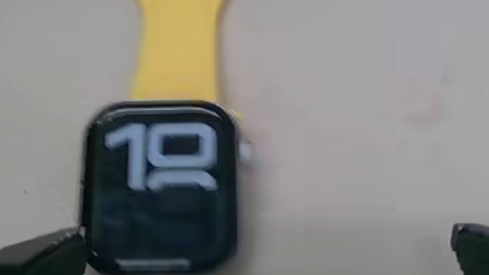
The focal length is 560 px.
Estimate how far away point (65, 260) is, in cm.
8.9
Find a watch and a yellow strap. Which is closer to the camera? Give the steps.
Watch: pixel (161, 150), depth ≈ 11.2 cm
Yellow strap: pixel (179, 44), depth ≈ 14.5 cm
Depths: 11.2 < 14.5
Answer: watch
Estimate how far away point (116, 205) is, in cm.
10.8
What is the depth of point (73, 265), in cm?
9.3
